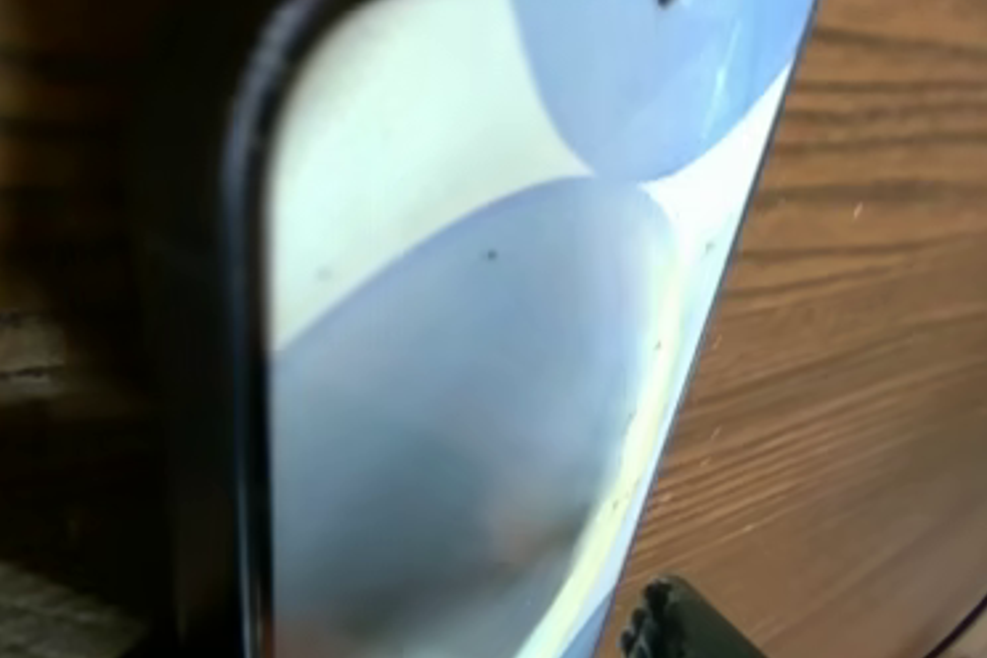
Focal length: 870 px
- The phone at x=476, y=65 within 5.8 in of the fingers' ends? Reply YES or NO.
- YES
